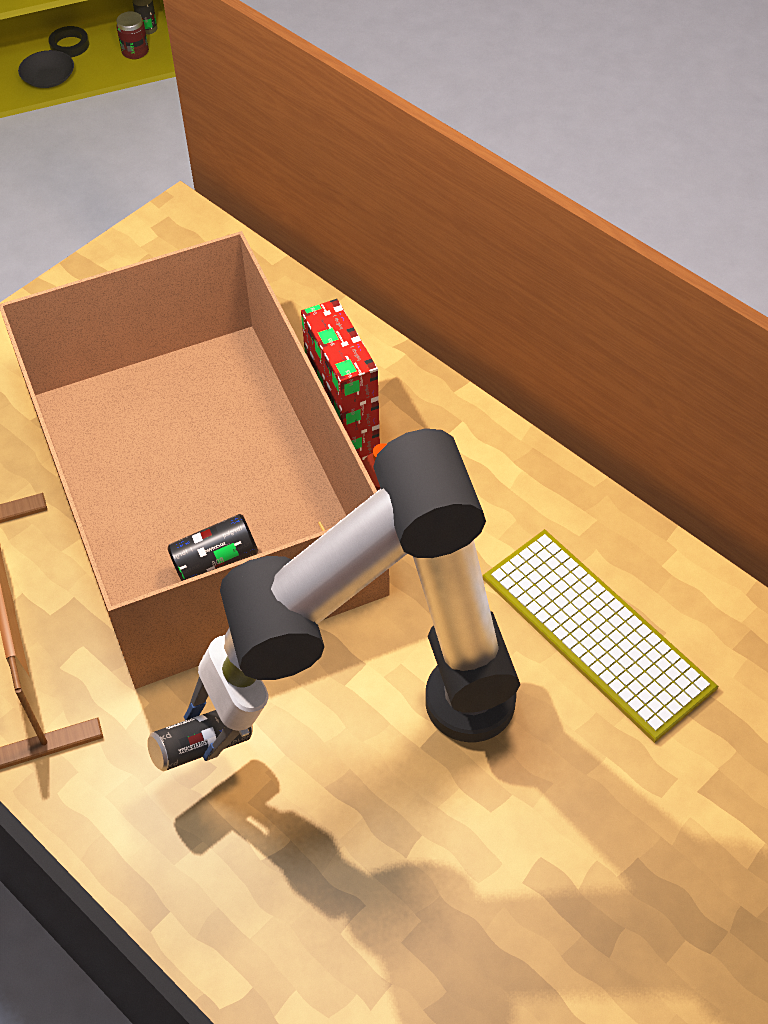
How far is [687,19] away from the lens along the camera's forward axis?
3954 millimetres

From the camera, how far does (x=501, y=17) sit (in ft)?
13.031

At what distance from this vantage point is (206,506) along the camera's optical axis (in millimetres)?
2197

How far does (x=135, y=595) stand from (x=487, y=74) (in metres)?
2.273

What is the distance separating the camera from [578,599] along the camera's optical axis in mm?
2072

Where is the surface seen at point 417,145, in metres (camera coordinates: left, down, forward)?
(-0.050, -0.552, 2.099)

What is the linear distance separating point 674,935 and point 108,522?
1.038 meters

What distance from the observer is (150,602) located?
1860mm

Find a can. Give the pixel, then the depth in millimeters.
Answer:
(213, 547), 2043 millimeters

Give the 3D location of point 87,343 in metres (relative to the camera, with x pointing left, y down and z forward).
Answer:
(0.486, -0.276, 2.288)

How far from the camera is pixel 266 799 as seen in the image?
191.6 centimetres

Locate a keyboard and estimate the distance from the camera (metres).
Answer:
(600, 635), 2.037 metres

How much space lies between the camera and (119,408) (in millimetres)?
2313

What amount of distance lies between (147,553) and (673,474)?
0.821 m

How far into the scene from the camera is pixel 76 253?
8.287 ft

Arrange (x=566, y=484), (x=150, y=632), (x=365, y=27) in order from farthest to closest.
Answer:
(x=365, y=27), (x=566, y=484), (x=150, y=632)

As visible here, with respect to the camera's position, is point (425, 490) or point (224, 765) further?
point (224, 765)

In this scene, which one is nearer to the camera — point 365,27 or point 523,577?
point 523,577

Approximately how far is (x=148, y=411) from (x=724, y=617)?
981 millimetres
